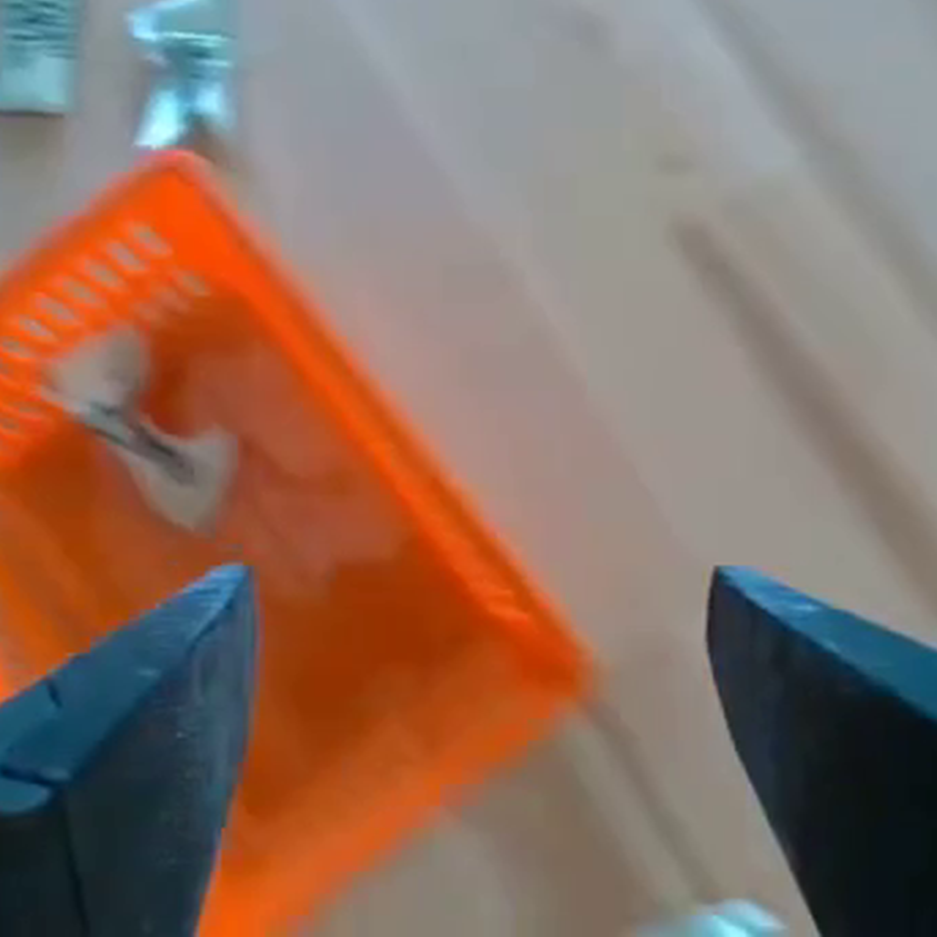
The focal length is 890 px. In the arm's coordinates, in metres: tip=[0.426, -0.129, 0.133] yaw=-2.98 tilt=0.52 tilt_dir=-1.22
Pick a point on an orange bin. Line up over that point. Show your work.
Orange bin: at (424, 659)
Spot straight below the gripper: (500, 591)
Error right in the image ≈ -0.020 m
Error up in the image ≈ -0.019 m
Image right, in the arm's axes = (cos(yaw), sin(yaw)) = (cos(-2.98), sin(-2.98)) = (-0.987, -0.161)
Image up, in the arm's axes = (-sin(yaw), cos(yaw)) = (0.161, -0.987)
Move = error right × image right + error up × image up = -0.020 × (-0.987, -0.161) + (-0.019) × (0.161, -0.987) = (0.017, 0.022) m
New position = tip + move = (0.426, -0.129) + (0.017, 0.022) = (0.443, -0.107) m
Length of the move = √(0.017² + 0.022²) = 0.028 m
Lined up already (within 0.02 m)? 0.028 ≥ 0.02, so no
